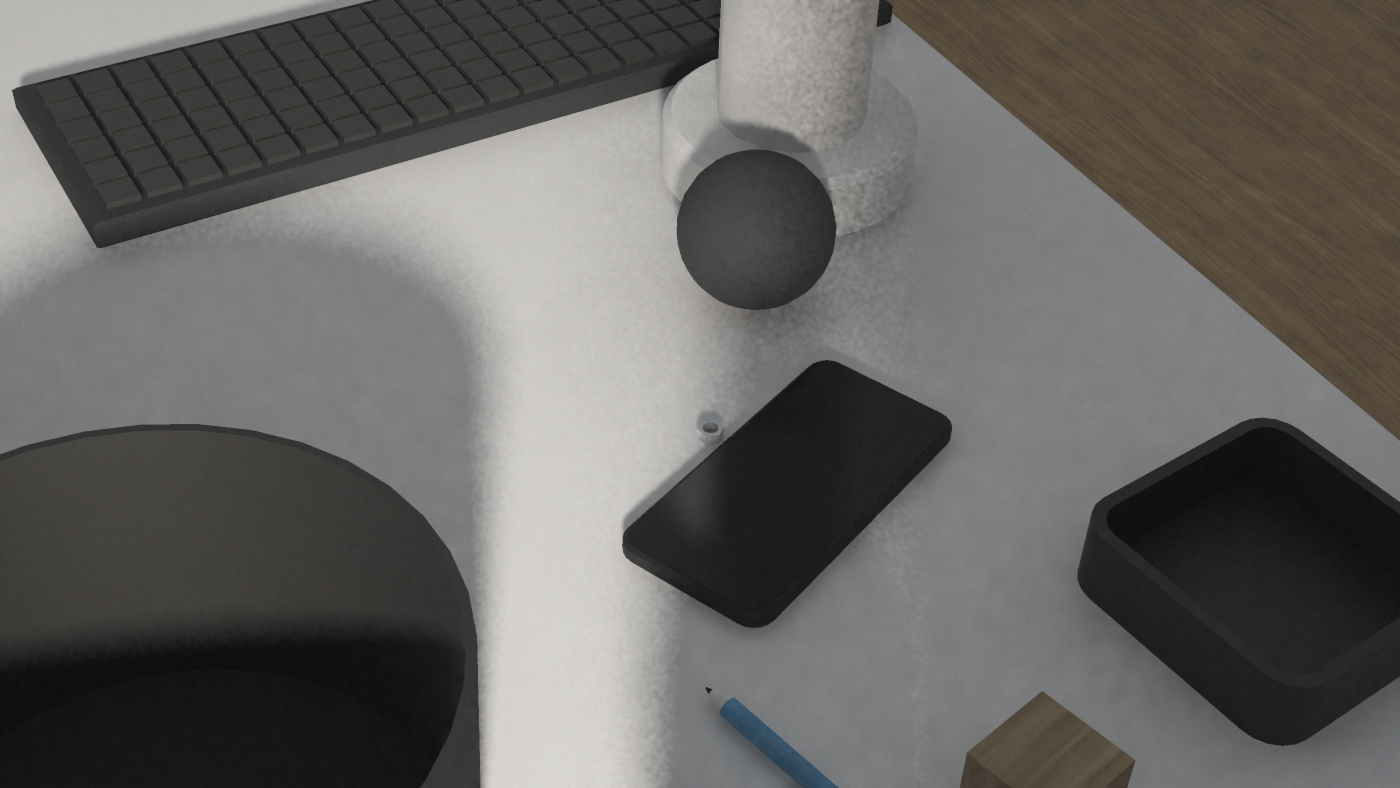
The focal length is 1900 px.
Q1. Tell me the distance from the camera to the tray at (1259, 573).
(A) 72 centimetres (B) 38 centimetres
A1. A

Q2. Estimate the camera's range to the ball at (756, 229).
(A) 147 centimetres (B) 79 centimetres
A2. B

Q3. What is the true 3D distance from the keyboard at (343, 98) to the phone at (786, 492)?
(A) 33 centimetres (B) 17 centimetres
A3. A

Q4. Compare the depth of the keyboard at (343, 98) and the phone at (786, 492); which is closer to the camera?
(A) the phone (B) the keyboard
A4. A

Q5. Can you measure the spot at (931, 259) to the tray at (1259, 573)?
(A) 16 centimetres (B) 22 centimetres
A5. B

